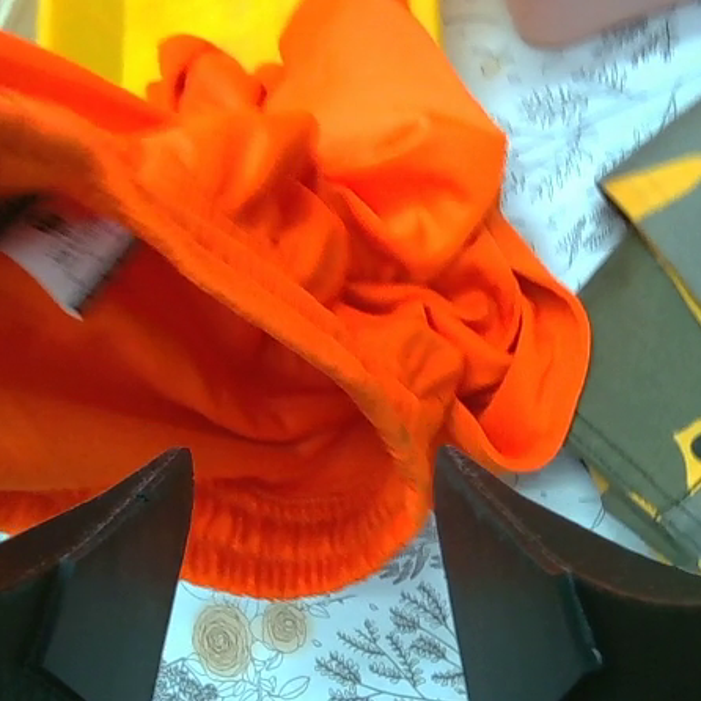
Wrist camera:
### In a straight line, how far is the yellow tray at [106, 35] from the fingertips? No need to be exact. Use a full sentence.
The yellow tray at [106, 35] sits 39 cm from the gripper's fingertips.

